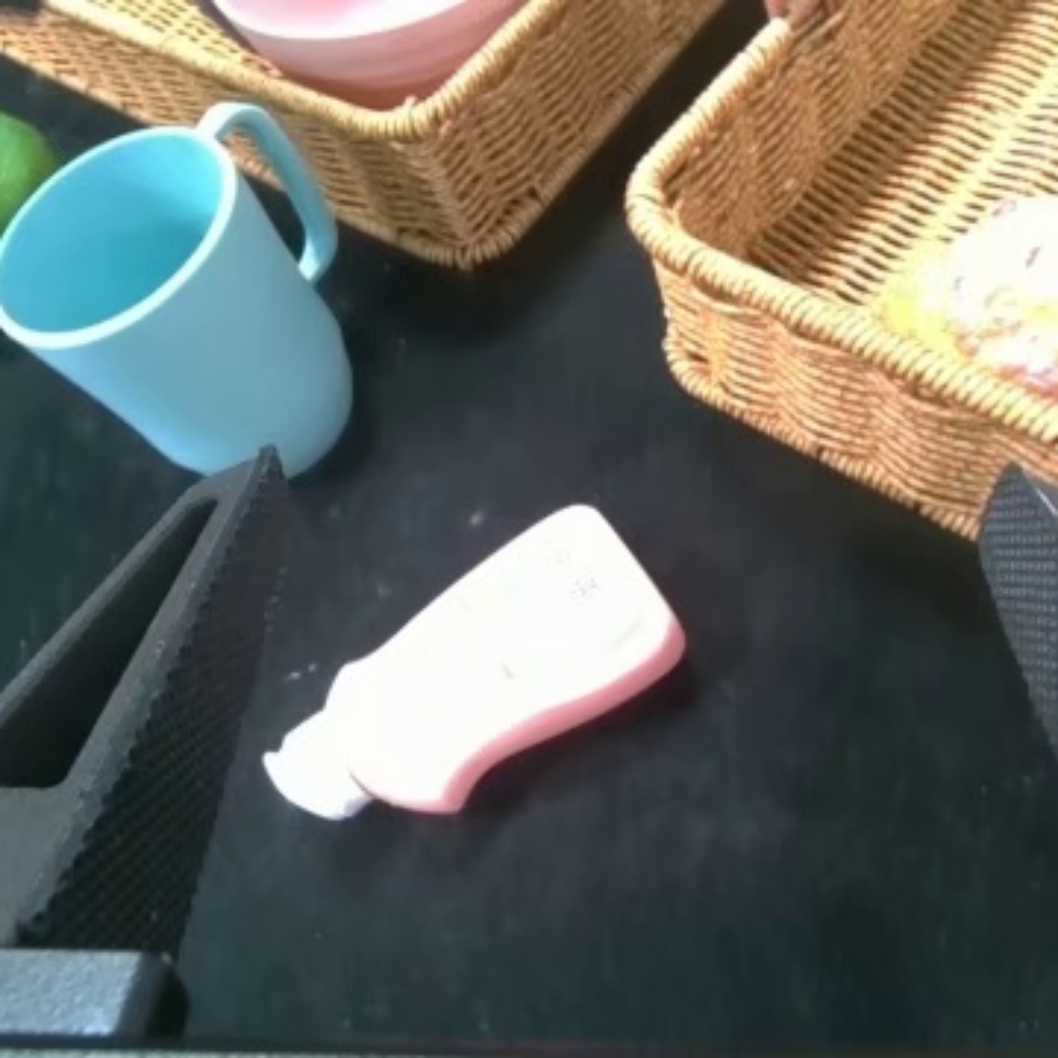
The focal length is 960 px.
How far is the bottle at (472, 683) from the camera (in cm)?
25.8
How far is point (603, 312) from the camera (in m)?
0.33
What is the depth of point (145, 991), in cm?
6.3
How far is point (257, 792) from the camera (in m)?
0.28
